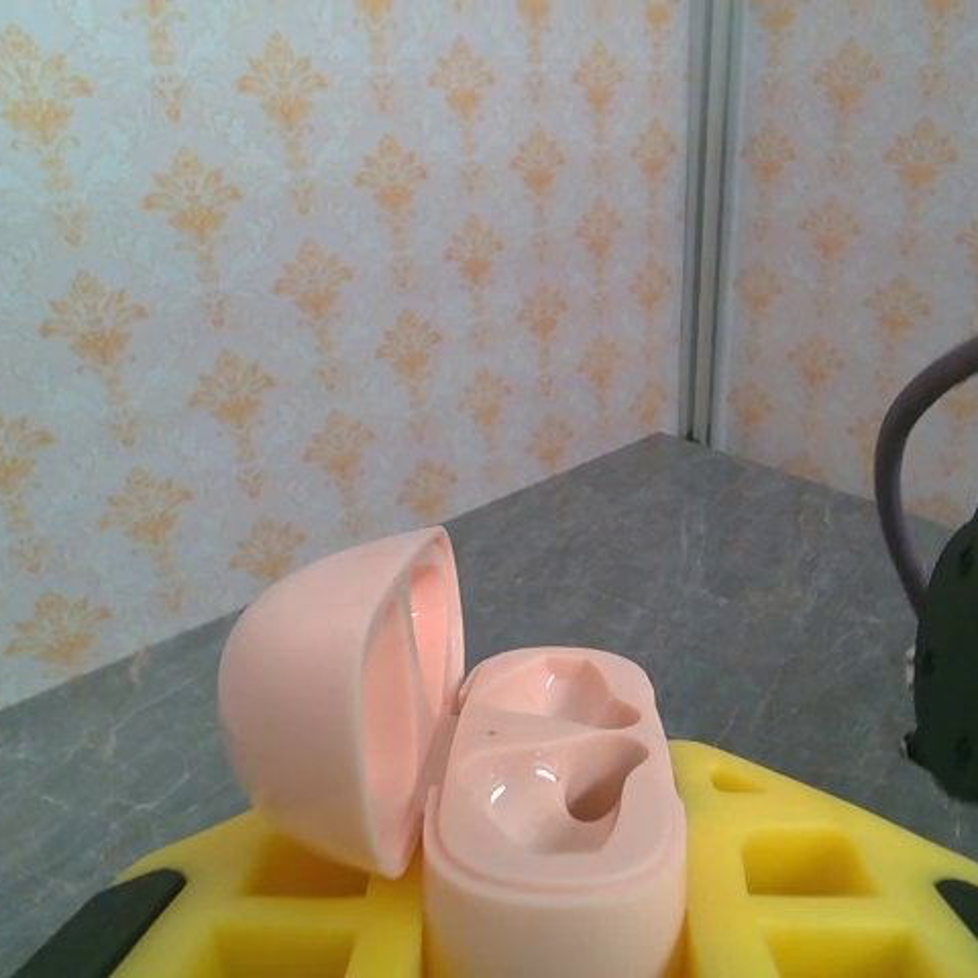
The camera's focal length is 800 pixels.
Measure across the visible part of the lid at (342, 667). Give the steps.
Actual size ~ 2.8 cm
Endpoints: (295, 838), (377, 541)
Size in the image = sqrt((377 - 295)**2 + (838 - 541)**2) = 308 px
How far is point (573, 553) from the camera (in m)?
0.64
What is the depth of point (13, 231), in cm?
43.2
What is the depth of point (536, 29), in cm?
61.7
